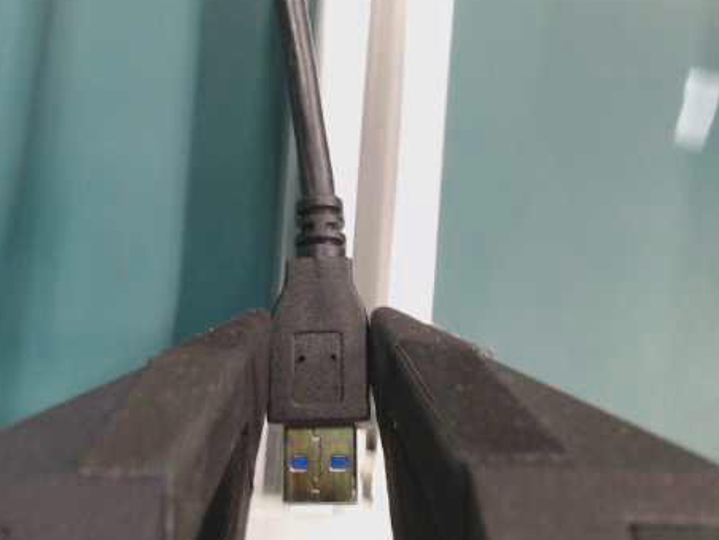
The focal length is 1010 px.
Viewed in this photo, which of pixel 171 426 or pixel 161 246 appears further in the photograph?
pixel 161 246

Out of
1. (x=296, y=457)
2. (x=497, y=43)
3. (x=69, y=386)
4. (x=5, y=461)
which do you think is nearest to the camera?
(x=5, y=461)

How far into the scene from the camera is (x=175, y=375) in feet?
0.38

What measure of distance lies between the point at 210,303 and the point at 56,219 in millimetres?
38

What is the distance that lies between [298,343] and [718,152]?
16.3cm

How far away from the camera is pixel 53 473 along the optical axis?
0.09m

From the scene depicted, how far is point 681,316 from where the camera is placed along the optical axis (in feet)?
0.86

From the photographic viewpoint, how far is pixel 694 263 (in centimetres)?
26.3

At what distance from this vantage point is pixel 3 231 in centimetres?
21.1

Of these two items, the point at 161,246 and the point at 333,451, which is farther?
the point at 161,246

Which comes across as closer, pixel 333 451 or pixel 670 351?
pixel 333 451

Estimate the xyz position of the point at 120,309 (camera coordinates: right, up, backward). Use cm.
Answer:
(-5.2, -0.9, -21.7)

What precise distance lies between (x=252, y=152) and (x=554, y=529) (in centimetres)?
15.9

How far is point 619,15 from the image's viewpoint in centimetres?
25.9

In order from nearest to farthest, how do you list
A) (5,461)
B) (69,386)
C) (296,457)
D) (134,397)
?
1. (5,461)
2. (134,397)
3. (296,457)
4. (69,386)

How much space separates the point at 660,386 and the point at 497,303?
49mm

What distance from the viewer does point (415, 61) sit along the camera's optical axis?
22.4 centimetres

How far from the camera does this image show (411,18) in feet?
0.73

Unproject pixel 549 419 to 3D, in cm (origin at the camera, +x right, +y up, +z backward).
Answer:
(2.0, -1.6, -10.8)

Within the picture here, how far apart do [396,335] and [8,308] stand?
0.11m

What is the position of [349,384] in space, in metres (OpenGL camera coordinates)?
(-0.001, -0.016, -0.141)

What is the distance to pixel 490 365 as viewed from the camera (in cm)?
12.3

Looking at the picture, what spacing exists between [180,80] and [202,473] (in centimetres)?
14.7
